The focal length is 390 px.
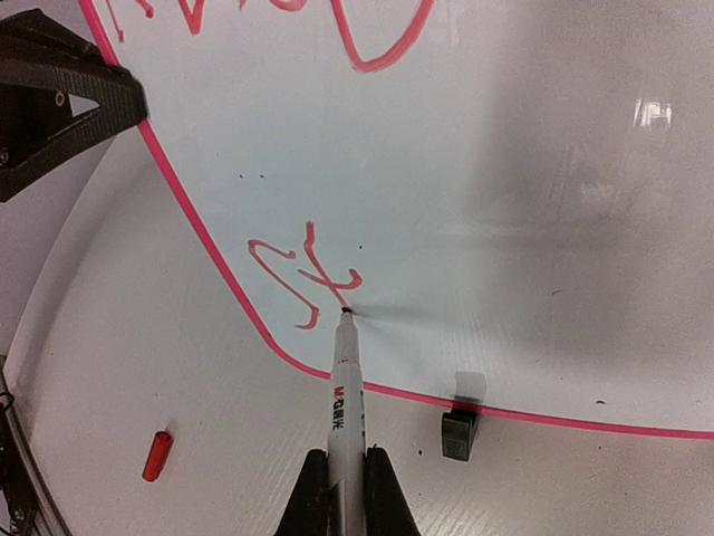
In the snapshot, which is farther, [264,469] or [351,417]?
[264,469]

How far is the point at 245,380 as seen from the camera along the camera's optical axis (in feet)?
0.799

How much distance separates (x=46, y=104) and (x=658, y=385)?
269 millimetres

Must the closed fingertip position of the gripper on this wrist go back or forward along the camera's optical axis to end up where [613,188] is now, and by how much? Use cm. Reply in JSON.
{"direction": "back", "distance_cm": 2.2}

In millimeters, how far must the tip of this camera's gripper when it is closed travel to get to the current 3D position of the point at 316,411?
130

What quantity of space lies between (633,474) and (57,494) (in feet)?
1.633

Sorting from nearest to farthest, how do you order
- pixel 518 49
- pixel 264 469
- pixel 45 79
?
pixel 518 49
pixel 45 79
pixel 264 469

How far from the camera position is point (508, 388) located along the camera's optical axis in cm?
14.4

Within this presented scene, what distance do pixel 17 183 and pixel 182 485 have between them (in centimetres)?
22.7

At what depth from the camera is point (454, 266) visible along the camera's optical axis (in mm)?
109

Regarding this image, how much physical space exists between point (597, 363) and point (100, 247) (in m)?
0.459

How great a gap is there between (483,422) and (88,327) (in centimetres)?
37.6

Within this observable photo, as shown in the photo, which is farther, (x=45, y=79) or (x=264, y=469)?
(x=264, y=469)

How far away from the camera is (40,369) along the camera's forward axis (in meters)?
0.358

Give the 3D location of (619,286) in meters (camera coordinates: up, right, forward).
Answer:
(-0.005, 0.075, 0.089)

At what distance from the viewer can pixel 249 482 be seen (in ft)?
0.707

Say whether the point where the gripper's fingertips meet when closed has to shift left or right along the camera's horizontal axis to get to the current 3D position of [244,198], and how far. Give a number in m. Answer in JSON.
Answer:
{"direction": "left", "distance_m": 0.037}

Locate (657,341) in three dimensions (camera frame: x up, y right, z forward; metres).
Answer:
(-0.023, 0.099, 0.094)

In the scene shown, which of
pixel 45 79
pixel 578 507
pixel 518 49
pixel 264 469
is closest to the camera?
pixel 518 49

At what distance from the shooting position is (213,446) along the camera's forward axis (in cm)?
23.4

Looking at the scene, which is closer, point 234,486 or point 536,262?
point 536,262

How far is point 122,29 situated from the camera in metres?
0.088

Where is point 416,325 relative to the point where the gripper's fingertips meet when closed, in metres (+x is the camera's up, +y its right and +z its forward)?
(0.031, 0.022, 0.043)

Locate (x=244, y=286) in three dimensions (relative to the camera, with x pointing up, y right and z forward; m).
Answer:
(-0.008, -0.046, 0.166)

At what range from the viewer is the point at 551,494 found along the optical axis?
153mm

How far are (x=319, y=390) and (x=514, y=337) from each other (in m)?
0.135

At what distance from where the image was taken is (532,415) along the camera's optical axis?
6.01 inches
